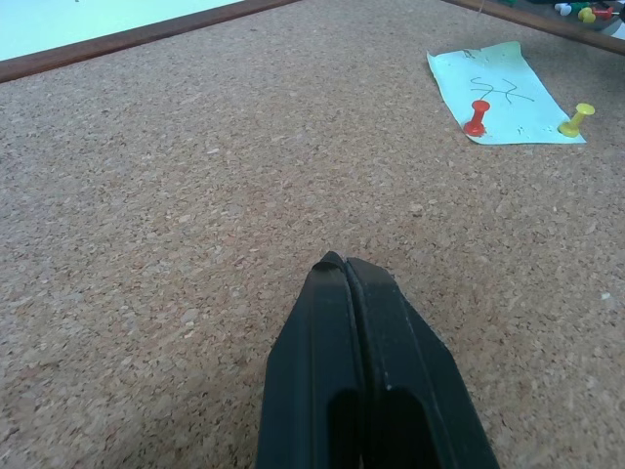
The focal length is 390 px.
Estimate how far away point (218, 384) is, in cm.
8.8
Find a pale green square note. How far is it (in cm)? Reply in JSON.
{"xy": [493, 73], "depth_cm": 19.9}
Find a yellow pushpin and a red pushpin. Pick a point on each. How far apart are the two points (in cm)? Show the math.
Yellow pushpin: at (569, 129), depth ≈ 16.1 cm
Red pushpin: at (474, 127), depth ≈ 15.9 cm
Offset in the image plane ≈ 4.2 cm
Depth offset = 16.1 − 15.9 = 0.2 cm
Distance = √(offset in the image plane² + depth offset²) = √(4.2² + 0.2²) = 4.2 cm
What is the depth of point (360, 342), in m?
0.066
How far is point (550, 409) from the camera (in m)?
0.088
